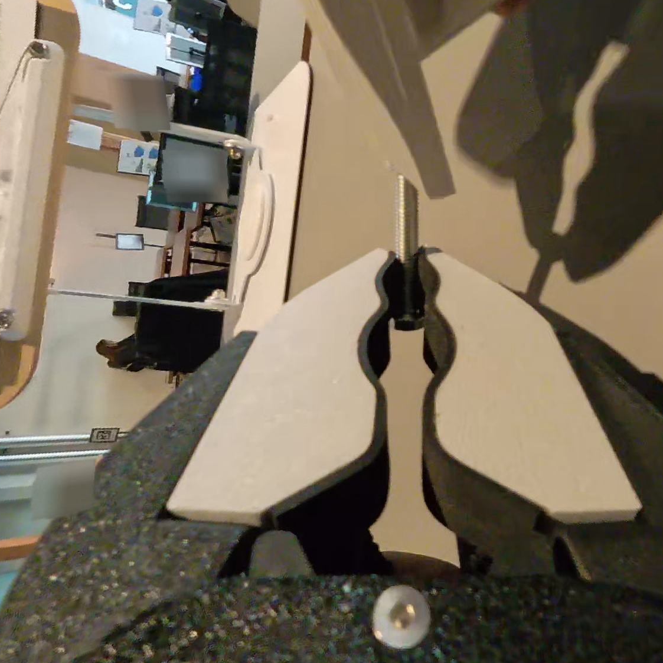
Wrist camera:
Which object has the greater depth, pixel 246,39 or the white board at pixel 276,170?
pixel 246,39

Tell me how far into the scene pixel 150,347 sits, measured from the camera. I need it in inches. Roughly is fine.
approx. 110 inches

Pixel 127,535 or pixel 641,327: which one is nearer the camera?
pixel 127,535

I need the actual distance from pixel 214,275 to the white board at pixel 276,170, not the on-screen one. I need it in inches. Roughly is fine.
approx. 124 inches

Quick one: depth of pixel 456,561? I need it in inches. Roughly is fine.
approx. 6 inches

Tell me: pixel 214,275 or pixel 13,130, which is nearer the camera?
pixel 13,130

